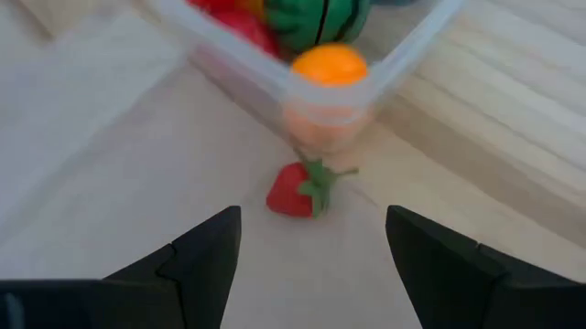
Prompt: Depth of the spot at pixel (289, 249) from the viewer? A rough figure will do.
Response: 17 centimeters

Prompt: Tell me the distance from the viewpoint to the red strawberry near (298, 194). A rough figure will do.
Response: 17 centimeters

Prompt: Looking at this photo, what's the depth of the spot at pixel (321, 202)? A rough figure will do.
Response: 17 centimeters

